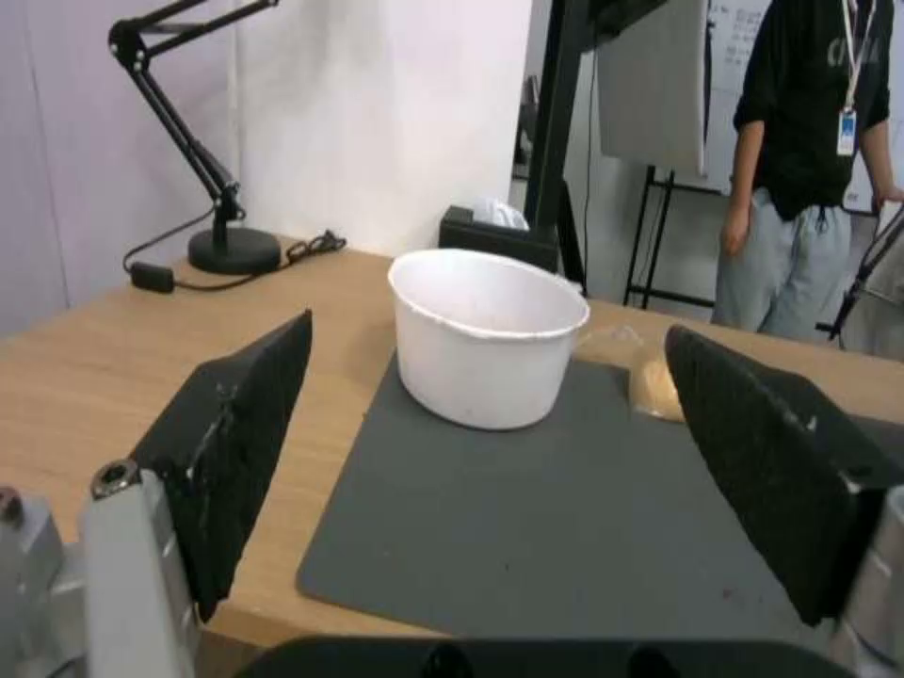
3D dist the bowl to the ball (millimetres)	241
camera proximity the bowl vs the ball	bowl
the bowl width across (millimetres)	184
